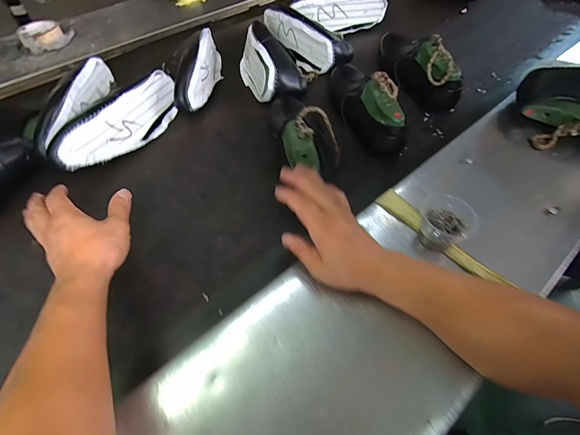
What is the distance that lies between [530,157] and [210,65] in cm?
62.5

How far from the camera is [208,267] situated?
447 millimetres

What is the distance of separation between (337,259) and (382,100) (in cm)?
32.3

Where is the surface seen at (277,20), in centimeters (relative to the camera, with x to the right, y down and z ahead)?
(-3.0, -46.2, 75.6)

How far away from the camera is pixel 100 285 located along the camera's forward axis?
0.317m

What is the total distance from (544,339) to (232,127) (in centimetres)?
54.9

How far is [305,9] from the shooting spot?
784 millimetres

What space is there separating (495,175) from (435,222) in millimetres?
174

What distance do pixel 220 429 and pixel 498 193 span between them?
0.472m

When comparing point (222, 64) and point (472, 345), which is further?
point (222, 64)

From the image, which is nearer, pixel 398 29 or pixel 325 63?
pixel 325 63

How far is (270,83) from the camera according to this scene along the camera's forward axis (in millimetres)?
615

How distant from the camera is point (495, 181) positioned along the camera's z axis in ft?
1.601

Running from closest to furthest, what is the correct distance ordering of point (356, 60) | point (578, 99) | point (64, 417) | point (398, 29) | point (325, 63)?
point (64, 417), point (578, 99), point (325, 63), point (356, 60), point (398, 29)

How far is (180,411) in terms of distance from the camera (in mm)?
310

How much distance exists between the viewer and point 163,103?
615 millimetres

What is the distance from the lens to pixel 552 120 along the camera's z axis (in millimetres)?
542

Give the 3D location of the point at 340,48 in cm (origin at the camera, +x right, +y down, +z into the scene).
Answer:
(11.0, -37.0, 70.3)

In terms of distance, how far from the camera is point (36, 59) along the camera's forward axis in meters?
0.701

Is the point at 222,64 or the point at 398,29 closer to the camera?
the point at 222,64

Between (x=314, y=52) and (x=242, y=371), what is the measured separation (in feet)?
2.142

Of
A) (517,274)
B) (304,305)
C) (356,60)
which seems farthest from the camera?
(356,60)

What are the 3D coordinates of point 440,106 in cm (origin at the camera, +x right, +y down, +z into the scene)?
(28.9, -21.4, 62.0)
